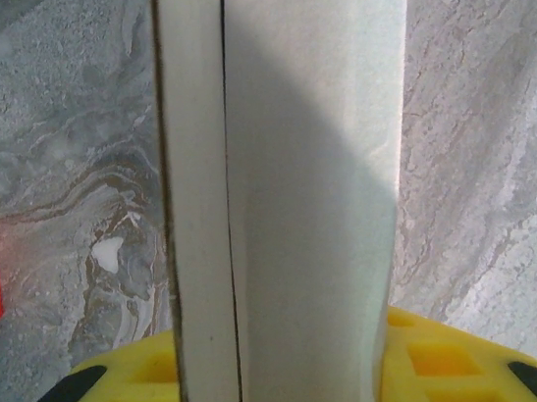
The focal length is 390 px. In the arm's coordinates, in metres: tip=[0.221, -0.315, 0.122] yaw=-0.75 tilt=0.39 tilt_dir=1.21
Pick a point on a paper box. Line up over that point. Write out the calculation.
Paper box: pixel (284, 191)
Where the gripper would land: (303, 326)
Error right in the image ≈ 0.001 m
Error up in the image ≈ 0.037 m
Image right, in the arm's axes = (cos(yaw), sin(yaw)) = (cos(-0.75), sin(-0.75)) = (0.732, -0.682)
Image up, in the arm's axes = (-sin(yaw), cos(yaw)) = (0.682, 0.732)
Move = error right × image right + error up × image up = 0.001 × (0.732, -0.682) + 0.037 × (0.682, 0.732) = (0.026, 0.026) m
Goal = tip + move = (0.221, -0.315) + (0.026, 0.026) = (0.247, -0.289) m
Length of the move = √(0.026² + 0.026²) = 0.037 m
Already lined up (within 0.02 m)? 0.037 ≥ 0.02, so no
